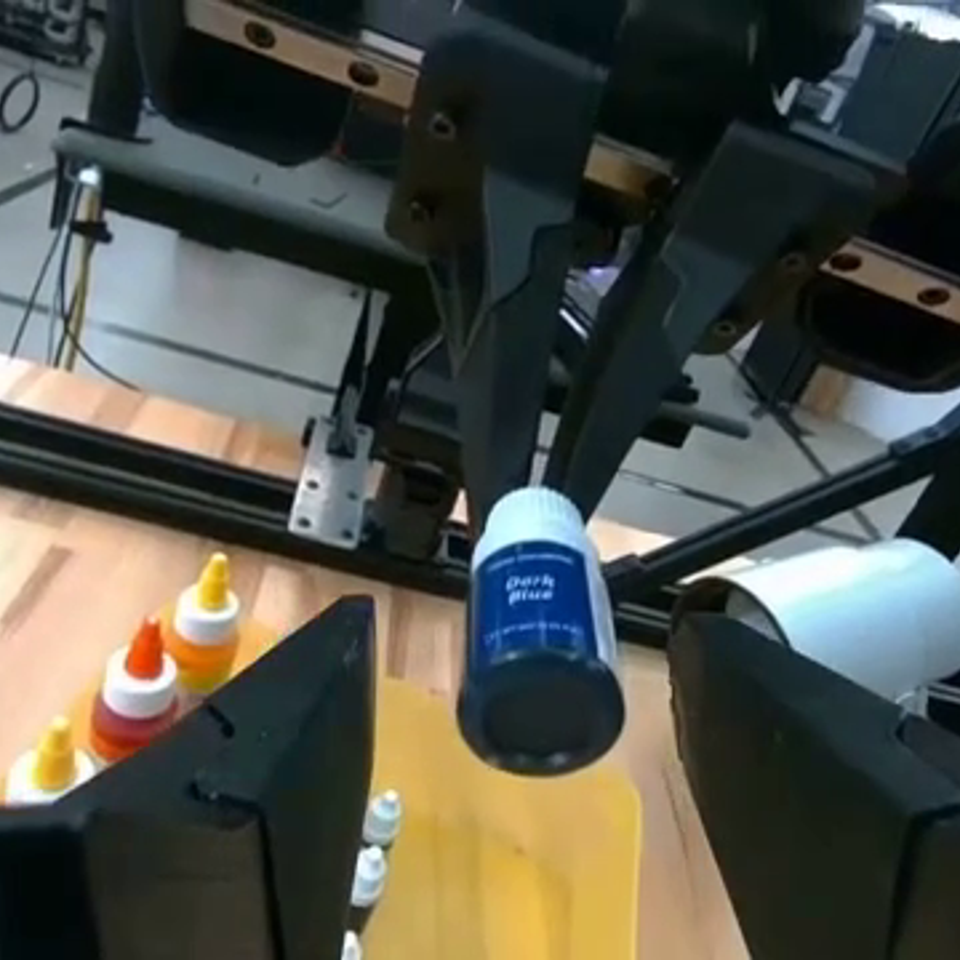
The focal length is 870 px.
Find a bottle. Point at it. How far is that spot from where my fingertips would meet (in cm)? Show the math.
Where the fingertips would meet: at (535, 639), depth: about 11.0 cm
Bottle: at (540, 708), depth: about 9.3 cm
Forward = object depth - fingertip depth = 9.3 - 11.0 = -1.7 cm
Right of the fingertips: about -0.1 cm
Down from the fingertips: about 0.5 cm
Straight-line distance = sqrt(forward^2 + right^2 + down^2) = sqrt((-1.7)^2 + (-0.1)^2 + 0.5^2) = 1.8 cm
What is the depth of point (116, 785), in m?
0.061
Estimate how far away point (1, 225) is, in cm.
315.2
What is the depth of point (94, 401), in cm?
68.1
